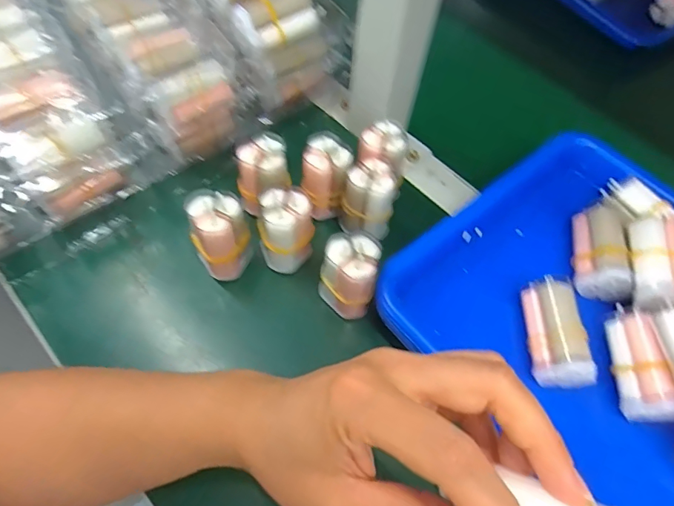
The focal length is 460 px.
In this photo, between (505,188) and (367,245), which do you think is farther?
(505,188)

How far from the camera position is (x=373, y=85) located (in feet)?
1.190

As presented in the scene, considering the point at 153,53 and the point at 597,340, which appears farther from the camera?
the point at 153,53

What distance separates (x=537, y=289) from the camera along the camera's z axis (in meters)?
0.312

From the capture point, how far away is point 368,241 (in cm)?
29.9

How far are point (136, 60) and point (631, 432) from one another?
44.3 cm

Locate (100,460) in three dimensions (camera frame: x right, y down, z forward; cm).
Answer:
(-12.2, 10.7, 23.8)

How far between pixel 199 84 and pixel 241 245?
128 millimetres

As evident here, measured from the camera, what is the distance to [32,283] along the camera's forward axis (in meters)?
0.340

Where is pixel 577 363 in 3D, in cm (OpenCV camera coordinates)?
(14.6, 6.6, 27.9)

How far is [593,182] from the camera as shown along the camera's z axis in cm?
37.1

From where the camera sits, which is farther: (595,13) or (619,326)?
(595,13)

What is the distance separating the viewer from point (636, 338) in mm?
293

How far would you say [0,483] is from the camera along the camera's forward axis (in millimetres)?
224

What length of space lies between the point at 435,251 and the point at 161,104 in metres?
0.229

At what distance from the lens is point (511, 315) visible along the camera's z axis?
0.345m

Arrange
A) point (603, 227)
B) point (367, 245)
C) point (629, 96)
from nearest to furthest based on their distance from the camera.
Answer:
point (367, 245), point (603, 227), point (629, 96)

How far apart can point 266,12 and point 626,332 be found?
0.333m

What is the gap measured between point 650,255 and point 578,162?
102 mm

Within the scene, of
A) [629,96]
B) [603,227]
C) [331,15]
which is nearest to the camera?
[603,227]

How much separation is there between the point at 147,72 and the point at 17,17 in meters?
0.124

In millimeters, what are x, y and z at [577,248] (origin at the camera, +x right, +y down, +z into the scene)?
(177, -3, 341)

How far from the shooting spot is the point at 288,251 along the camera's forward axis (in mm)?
328
